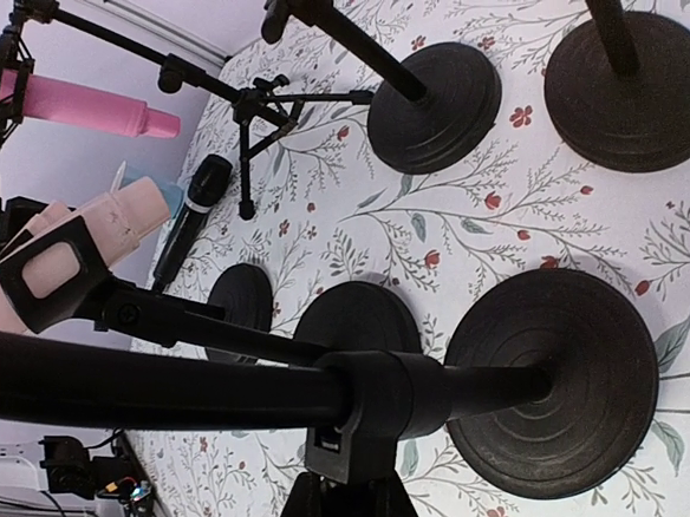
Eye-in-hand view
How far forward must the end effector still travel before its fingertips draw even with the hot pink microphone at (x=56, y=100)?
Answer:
7.9 inches.
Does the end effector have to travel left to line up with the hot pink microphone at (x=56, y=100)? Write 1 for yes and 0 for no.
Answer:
1
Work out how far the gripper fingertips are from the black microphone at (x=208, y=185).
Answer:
17.7 inches.
